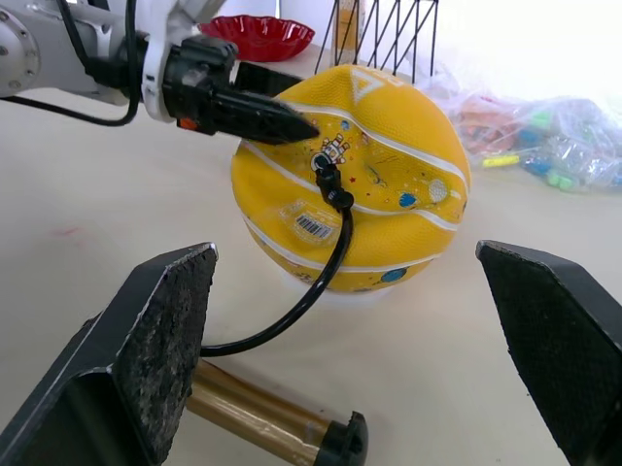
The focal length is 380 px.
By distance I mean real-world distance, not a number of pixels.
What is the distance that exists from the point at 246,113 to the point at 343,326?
0.17 metres

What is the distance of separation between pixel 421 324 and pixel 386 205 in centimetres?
10.2

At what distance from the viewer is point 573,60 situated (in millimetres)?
601

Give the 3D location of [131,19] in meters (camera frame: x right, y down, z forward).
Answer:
(-0.110, -0.128, 0.230)

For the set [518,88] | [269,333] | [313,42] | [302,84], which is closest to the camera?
[269,333]

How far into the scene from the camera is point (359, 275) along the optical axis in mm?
247

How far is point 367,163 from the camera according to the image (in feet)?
0.90

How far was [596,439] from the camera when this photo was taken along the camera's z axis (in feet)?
0.21

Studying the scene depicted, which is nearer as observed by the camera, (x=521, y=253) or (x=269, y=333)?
(x=521, y=253)

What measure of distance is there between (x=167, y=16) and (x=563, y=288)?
9.80 inches

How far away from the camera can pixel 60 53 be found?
23.7cm

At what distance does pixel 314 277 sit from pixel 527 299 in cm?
18.5

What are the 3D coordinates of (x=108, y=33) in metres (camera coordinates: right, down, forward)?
(-0.128, -0.123, 0.235)

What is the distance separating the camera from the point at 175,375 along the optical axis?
7.5cm

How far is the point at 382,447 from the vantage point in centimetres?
22.9

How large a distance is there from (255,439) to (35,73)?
0.853 ft

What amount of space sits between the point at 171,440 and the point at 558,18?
765 millimetres

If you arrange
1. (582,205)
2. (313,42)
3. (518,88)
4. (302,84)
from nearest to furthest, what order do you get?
(302,84) → (582,205) → (518,88) → (313,42)

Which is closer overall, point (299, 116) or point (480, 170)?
point (299, 116)

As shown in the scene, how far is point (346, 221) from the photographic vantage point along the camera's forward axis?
0.25 m

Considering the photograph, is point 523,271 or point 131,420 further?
point 523,271

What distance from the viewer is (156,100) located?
0.807ft

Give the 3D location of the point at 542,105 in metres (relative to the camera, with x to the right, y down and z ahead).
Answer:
(0.320, -0.173, 0.524)
